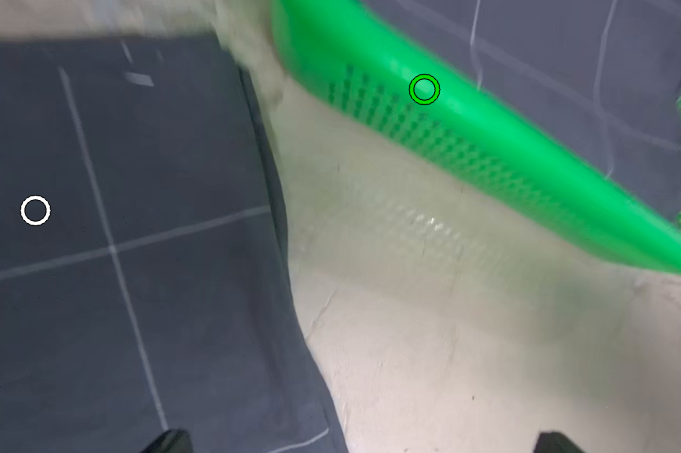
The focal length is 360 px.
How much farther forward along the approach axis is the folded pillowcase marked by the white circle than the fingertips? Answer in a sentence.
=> To be level with the folded pillowcase marked by the white circle, the gripper must still advance 2.6 inches.
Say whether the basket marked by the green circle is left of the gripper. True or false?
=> False.
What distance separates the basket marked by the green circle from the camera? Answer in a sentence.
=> From where the picture was taken, the basket marked by the green circle is about 4.1 inches away.
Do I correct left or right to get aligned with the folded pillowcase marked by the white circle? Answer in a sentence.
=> To grasp the folded pillowcase marked by the white circle, the jaws have to slide left.
